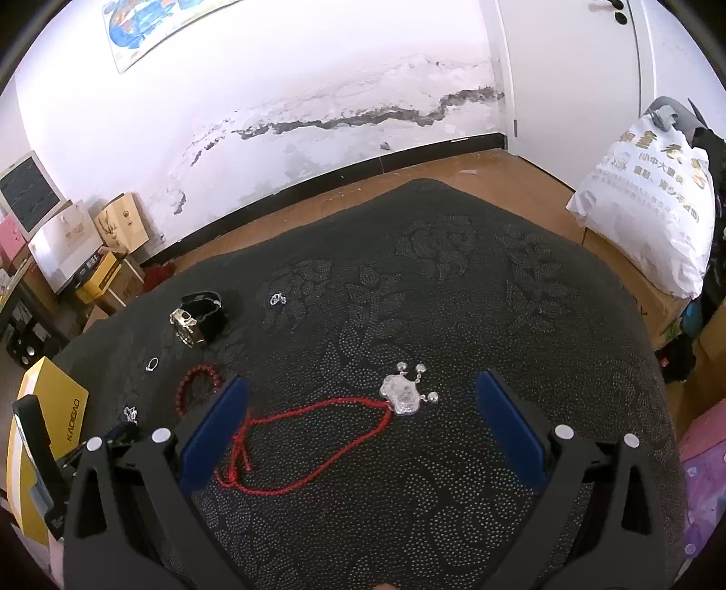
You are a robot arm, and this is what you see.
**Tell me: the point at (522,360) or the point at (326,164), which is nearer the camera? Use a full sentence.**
Between the point at (522,360) and the point at (326,164), the lens is nearest to the point at (522,360).

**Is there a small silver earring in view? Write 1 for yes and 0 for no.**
1

